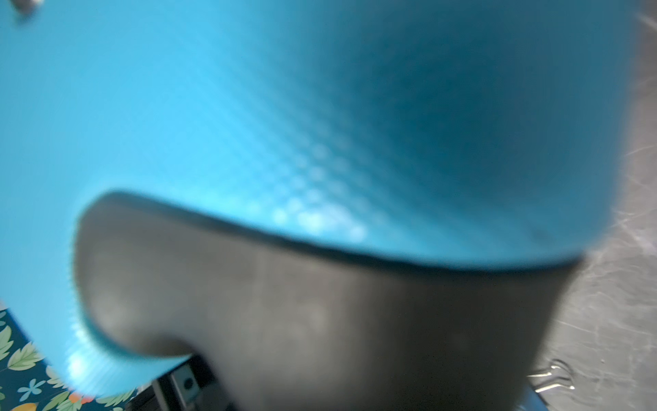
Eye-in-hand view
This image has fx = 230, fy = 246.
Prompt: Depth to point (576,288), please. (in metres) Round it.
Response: 0.20 m

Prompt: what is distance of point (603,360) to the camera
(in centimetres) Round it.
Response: 20 cm

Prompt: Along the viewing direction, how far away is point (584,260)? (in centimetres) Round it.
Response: 20 cm

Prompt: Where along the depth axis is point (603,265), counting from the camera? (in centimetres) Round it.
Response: 19 cm

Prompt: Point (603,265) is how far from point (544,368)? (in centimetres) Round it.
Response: 11 cm

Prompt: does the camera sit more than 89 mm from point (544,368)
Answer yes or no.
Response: Yes

